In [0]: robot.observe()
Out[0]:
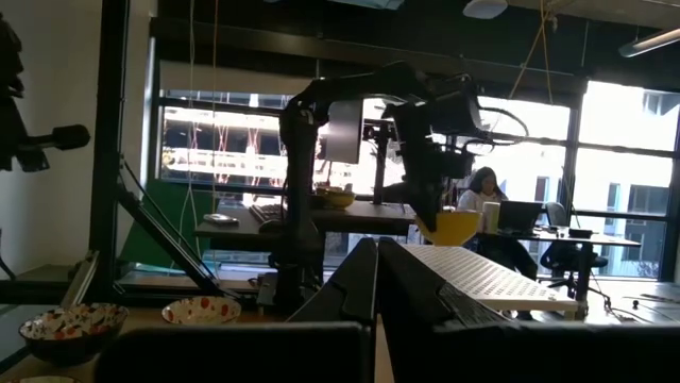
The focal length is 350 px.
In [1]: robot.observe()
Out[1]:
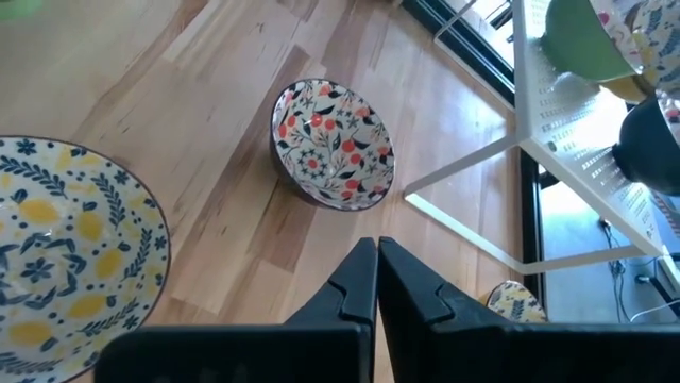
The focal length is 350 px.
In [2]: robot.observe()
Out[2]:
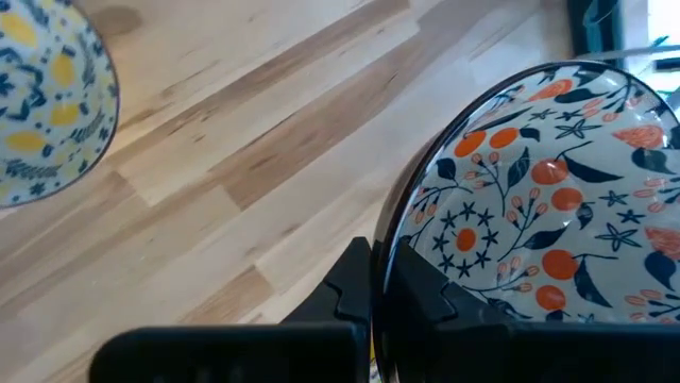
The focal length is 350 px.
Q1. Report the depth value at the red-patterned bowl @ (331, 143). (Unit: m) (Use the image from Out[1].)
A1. 0.34 meters

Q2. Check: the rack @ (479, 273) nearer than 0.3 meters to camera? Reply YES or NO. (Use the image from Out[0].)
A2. NO

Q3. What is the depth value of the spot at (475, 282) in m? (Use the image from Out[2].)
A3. 0.14 meters

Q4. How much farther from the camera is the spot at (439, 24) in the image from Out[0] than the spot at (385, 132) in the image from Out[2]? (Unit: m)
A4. 2.91 meters

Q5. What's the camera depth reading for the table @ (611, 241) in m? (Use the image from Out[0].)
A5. 2.49 meters

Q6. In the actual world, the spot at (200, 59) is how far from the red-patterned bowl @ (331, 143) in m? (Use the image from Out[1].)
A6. 0.14 meters

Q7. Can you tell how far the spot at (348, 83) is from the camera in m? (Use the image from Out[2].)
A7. 0.30 meters

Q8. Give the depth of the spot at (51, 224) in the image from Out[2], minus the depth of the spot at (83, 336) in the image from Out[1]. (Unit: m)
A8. 0.04 meters

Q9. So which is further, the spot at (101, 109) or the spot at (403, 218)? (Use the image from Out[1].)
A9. the spot at (403, 218)

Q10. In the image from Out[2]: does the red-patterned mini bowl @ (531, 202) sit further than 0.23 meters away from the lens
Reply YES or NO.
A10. NO

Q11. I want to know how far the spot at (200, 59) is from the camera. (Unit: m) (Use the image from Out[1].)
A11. 0.30 meters

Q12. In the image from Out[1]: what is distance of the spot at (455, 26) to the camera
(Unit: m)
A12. 0.57 meters

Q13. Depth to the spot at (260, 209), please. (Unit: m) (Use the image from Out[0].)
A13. 1.58 meters

